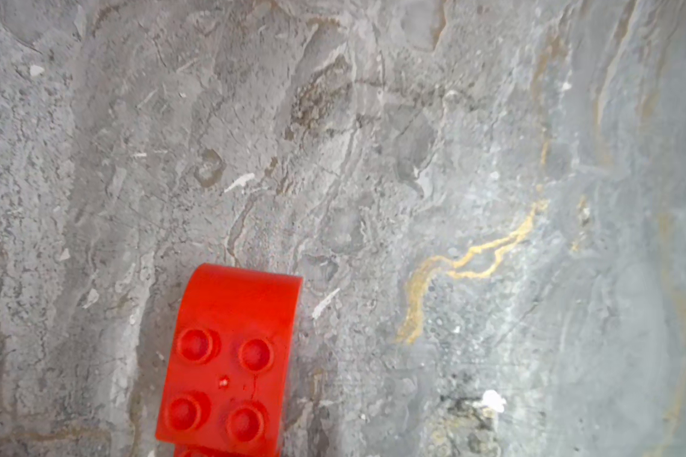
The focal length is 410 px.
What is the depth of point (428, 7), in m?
0.169
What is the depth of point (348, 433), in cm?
13.7
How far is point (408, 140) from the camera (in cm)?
15.8
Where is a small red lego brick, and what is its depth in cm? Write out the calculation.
Position in the image: (225, 385)
Edge pixels: (170, 353), (287, 369)
Size in the image = √((287 - 170)² + (369 - 353)²) = 118 px
Physical size ≈ 3.2 cm
Distance = focal length × physical size / size in the image = 410 × 3.2 / 118 = 11.1 cm
